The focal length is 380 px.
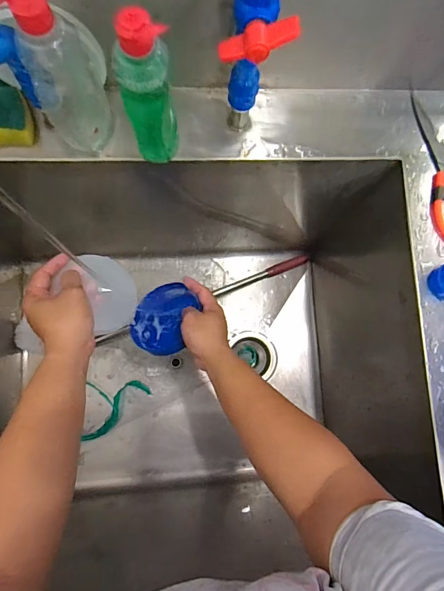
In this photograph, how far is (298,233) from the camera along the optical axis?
0.849 metres

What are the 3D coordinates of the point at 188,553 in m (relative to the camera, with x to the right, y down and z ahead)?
(-0.062, 0.499, 0.702)

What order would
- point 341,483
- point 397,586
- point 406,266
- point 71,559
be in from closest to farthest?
1. point 397,586
2. point 341,483
3. point 406,266
4. point 71,559

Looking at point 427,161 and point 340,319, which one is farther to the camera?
point 340,319

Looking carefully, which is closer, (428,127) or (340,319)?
(428,127)

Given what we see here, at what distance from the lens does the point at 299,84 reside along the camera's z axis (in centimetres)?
44.6

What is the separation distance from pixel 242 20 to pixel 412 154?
26.7cm

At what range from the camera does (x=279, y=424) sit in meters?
0.385

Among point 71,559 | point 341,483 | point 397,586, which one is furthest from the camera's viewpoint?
point 71,559

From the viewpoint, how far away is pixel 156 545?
0.705 m

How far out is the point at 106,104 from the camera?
0.421 m

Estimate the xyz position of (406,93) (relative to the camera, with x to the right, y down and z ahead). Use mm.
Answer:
(227, -245, 462)

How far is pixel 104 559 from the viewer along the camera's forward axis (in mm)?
690

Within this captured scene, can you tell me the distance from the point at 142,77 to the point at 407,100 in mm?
330

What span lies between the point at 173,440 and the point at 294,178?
0.596m

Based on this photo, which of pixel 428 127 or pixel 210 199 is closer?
pixel 428 127

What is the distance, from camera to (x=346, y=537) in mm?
258

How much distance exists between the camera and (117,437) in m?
0.733

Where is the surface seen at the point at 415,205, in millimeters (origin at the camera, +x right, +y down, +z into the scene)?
(231, -104, 440)

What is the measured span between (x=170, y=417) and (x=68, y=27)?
0.631 m

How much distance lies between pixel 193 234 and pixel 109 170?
233 millimetres

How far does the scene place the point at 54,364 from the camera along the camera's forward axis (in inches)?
15.44

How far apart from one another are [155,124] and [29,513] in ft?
1.163
